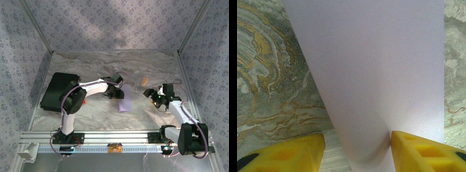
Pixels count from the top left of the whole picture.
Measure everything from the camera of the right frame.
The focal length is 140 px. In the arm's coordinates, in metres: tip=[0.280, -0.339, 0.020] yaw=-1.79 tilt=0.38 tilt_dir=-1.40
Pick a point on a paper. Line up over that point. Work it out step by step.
Paper: at (373, 71)
Going straight down, the gripper lands at: (353, 136)
Gap right in the image ≈ 0.012 m
Gap up in the image ≈ 0.044 m
Image right, in the arm's axes = (cos(yaw), sin(yaw)) = (cos(-1.79), sin(-1.79)) = (-0.217, -0.976)
Image up, in the arm's axes = (-sin(yaw), cos(yaw)) = (0.976, -0.217)
Move = gap right · image right + gap up · image up = 0.012 · (-0.217, -0.976) + 0.044 · (0.976, -0.217) = (0.040, -0.021) m
Target = tip + move = (0.280, -0.339) + (0.040, -0.021) = (0.320, -0.360) m
Length of the move = √(0.040² + (-0.021)²) = 0.045 m
Lined up already (within 0.02 m)? 0.045 ≥ 0.02, so no
